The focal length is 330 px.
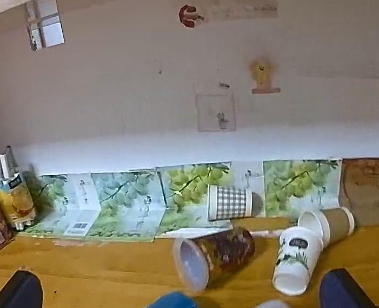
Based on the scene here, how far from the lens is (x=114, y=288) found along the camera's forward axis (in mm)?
515

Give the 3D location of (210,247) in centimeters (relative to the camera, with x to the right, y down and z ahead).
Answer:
(3.2, 13.5, 47.4)

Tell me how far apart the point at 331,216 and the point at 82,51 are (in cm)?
53.7

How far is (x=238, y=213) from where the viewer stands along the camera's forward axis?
2.059 feet

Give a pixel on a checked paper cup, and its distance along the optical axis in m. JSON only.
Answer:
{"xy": [231, 202], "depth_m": 0.621}

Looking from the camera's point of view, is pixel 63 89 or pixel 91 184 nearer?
pixel 63 89

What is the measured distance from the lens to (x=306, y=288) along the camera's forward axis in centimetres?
43.3

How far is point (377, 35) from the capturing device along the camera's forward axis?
489 millimetres

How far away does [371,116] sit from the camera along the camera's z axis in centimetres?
55.4

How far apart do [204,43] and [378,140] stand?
14.72 inches

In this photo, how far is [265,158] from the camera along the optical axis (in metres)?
0.63

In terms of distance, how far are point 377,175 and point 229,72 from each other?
360 mm

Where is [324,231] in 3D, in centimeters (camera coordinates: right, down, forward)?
(21.8, 12.1, 49.4)

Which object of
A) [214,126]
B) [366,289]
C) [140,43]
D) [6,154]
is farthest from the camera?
[6,154]

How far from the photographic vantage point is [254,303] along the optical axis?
0.45 metres

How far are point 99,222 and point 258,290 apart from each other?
385 mm

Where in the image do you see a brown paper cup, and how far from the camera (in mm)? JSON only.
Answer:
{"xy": [332, 224], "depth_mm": 505}

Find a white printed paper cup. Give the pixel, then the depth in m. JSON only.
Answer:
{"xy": [297, 259], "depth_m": 0.443}

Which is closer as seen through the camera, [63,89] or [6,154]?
[63,89]

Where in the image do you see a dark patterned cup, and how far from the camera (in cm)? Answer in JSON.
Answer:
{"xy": [213, 252], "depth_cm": 46.8}

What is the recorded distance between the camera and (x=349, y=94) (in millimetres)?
545
